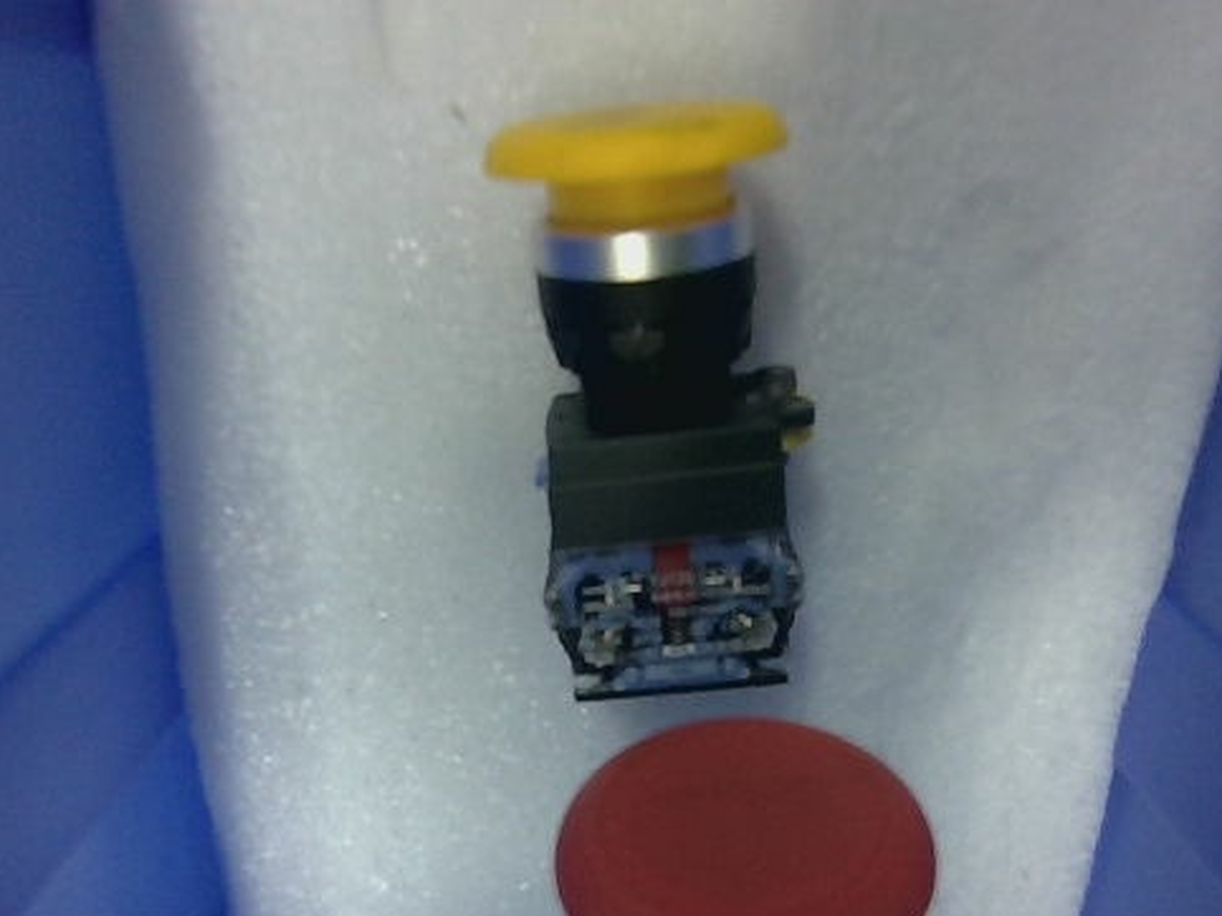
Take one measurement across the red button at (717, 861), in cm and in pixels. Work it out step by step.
True size ≈ 4.4 cm
Edge pixels: (557, 861), (934, 861)
Size in pixels = 934 - 557 = 377 px
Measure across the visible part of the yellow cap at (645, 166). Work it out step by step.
True size ≈ 3.1 cm
Edge pixels: (510, 179), (757, 156)
Size in pixels = sqrt((757 - 510)^2 + (179 - 156)^2) = 248 px
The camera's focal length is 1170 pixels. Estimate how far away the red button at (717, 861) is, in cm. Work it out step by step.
Depth = focal length * true size / size in pixels = 1170 * 4.4 / 377 = 13.7 cm
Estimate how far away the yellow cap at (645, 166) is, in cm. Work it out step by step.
Depth = focal length * true size / size in pixels = 1170 * 3.1 / 248 = 14.6 cm
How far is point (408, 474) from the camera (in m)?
0.195
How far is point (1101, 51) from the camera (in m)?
0.171
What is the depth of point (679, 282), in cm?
15.2
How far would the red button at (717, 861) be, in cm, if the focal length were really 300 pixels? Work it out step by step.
Depth = focal length * true size / size in pixels = 300 * 4.4 / 377 = 3.5 cm
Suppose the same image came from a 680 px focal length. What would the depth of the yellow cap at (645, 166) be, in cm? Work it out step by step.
Depth = focal length * true size / size in pixels = 680 * 3.1 / 248 = 8.5 cm
